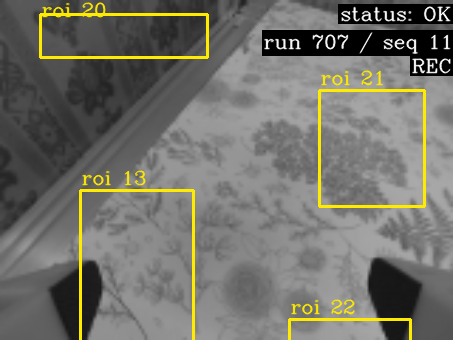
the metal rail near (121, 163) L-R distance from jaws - Left 107 millimeters
